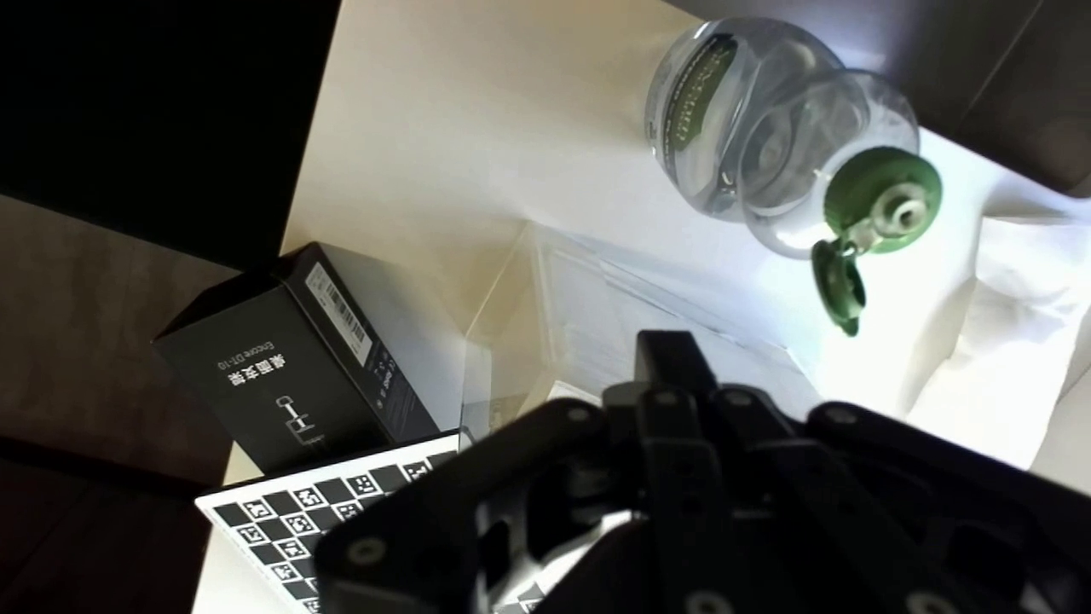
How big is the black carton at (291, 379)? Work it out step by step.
Real size ≈ 12.6 cm
Edges: (227, 281), (341, 455)
Size in the image = sqrt((341 - 227)^2 + (455 - 281)^2) = 208 px
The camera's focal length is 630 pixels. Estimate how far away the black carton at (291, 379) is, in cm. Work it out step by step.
Depth = focal length * real size / size in the image = 630 * 12.6 / 208 = 38.2 cm
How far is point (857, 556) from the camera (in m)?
0.077
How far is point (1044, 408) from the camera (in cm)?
43.8
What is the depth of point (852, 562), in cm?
7.6
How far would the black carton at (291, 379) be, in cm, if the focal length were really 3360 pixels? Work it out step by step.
Depth = focal length * real size / size in the image = 3360 * 12.6 / 208 = 203.5 cm
